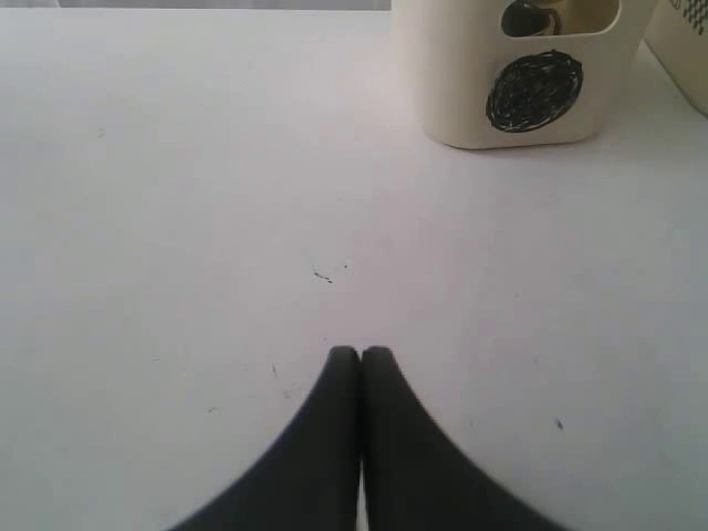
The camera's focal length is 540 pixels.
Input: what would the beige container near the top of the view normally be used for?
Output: it's normally used for holding or storing things.
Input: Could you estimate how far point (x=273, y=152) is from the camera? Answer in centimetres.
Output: 41.5 centimeters
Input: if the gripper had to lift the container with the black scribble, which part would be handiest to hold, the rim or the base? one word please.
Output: rim
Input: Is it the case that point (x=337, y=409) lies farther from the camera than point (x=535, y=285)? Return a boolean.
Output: False
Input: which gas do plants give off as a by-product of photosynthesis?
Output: oxygen
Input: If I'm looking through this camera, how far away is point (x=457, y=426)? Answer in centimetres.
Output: 24.3 centimeters
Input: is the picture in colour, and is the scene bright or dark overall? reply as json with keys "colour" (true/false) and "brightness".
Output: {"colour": true, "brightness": "bright"}
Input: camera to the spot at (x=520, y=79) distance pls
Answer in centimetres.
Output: 35.5 centimeters
